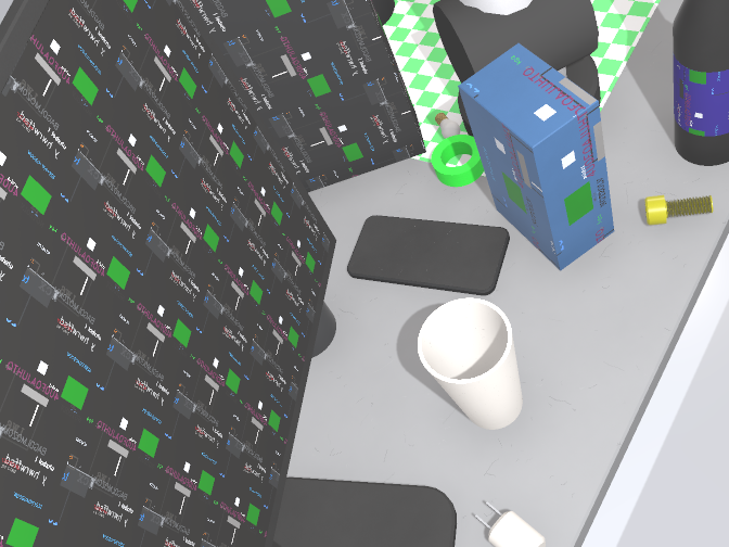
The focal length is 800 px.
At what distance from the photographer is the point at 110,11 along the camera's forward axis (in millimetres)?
371

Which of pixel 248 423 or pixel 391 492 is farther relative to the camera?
pixel 391 492

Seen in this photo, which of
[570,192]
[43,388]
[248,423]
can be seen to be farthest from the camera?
[570,192]

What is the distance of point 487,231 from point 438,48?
27.3 centimetres

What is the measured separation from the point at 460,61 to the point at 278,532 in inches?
17.35

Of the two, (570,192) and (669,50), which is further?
(669,50)

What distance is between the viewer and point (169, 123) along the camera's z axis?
413 millimetres

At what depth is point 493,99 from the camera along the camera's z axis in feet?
2.01

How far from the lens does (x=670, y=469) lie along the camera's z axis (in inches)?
51.65

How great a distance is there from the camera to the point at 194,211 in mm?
433

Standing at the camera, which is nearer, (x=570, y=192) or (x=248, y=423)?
(x=248, y=423)

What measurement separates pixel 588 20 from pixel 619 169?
0.14 metres

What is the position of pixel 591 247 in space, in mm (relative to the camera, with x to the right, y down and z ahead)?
(200, -22, 709)

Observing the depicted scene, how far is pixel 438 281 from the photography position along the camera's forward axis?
73.3 cm

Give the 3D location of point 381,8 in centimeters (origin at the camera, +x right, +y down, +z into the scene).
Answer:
(2.0, -31.2, 94.6)

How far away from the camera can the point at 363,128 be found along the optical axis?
791mm

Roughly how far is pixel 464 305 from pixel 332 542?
0.707 ft

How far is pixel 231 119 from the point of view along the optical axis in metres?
0.47

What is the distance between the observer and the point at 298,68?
0.72m

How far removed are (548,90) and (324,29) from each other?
208 mm

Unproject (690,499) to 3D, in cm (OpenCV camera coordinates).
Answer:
(51.6, 35.8, 127.8)

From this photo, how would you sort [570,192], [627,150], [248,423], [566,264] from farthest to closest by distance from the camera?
[627,150], [566,264], [570,192], [248,423]

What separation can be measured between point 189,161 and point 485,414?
0.31 meters
